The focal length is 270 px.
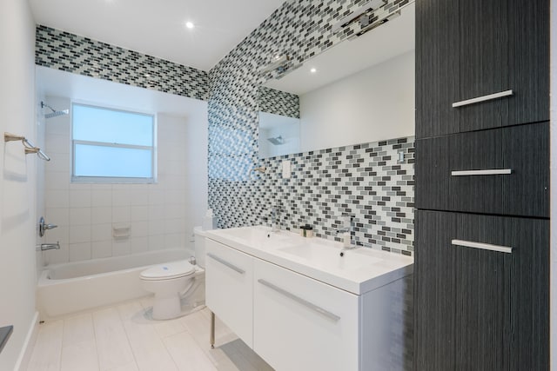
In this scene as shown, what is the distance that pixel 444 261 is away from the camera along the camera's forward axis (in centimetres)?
87

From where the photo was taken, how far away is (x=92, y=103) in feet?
11.4

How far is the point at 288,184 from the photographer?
83.2 inches

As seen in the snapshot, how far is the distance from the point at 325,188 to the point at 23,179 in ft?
6.61

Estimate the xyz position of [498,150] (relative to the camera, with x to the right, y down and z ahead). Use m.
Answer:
(0.60, -0.10, 0.75)

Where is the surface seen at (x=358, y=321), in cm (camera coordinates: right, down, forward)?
(28, 48, 97)

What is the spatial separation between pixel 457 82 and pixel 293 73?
1344 millimetres

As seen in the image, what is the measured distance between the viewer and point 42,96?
294 centimetres

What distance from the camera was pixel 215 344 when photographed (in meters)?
2.10

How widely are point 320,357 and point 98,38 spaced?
320 centimetres

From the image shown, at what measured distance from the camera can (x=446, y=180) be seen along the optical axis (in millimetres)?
864

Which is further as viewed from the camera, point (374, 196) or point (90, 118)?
point (90, 118)

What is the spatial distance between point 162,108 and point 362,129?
295cm

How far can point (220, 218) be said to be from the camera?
3.06m

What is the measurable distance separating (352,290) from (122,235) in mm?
3468

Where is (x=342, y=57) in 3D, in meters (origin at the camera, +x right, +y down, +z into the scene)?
(0.39, -0.78, 1.66)

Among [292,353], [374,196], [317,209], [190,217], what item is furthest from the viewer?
[190,217]

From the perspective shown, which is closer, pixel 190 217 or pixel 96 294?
pixel 96 294

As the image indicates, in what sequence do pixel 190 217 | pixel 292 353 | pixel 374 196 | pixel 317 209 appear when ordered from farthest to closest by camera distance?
pixel 190 217 > pixel 317 209 > pixel 374 196 > pixel 292 353

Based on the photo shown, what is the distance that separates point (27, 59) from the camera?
1987 millimetres

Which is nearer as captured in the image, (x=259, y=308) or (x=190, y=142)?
(x=259, y=308)

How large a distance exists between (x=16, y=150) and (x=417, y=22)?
7.19 ft

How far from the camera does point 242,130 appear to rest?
8.71 ft
